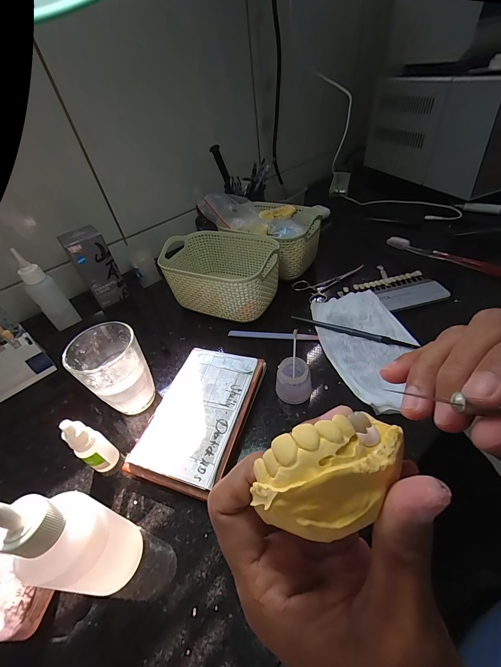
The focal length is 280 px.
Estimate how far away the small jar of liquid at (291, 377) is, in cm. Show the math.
Opposite edges: (293, 356), (293, 405)
True size ≈ 5.3 cm
Size in pixels = 405 − 356 = 49 px
Depth = focal length × true size / size in pixels = 280 × 5.3 / 49 = 30.3 cm
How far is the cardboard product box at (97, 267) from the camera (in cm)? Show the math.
Opposite edges: (75, 229), (119, 301)
True size ≈ 14.1 cm
Size in pixels = √((119 − 75)² + (301 − 229)²) = 84 px
Depth = focal length × true size / size in pixels = 280 × 14.1 / 84 = 47.0 cm
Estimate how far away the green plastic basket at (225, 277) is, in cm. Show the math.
Opposite edges: (157, 262), (279, 262)
True size ≈ 18.9 cm
Size in pixels = 279 − 157 = 122 px
Depth = focal length × true size / size in pixels = 280 × 18.9 / 122 = 43.4 cm
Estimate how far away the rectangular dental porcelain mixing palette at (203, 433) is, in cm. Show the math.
Opposite edges: (224, 352), (166, 488)
True size ≈ 15.8 cm
Size in pixels = √((224 − 166)² + (488 − 352)²) = 148 px
Depth = focal length × true size / size in pixels = 280 × 15.8 / 148 = 29.9 cm
